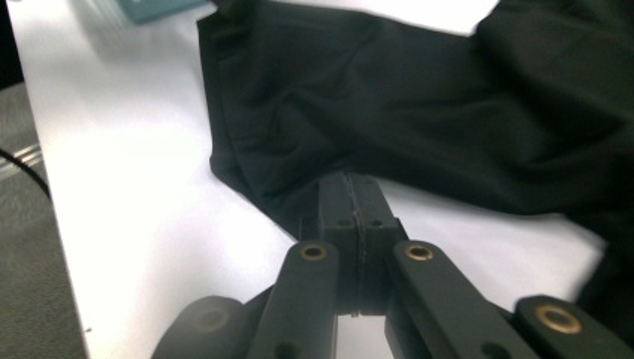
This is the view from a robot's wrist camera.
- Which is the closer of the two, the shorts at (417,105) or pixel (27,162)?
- The shorts at (417,105).
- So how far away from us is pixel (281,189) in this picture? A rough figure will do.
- 17 cm.
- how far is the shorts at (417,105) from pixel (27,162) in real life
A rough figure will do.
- 140 cm.
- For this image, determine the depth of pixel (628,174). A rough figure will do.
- 15 cm.
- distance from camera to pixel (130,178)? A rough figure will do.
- 19 cm.
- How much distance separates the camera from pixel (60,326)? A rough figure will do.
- 81 cm.
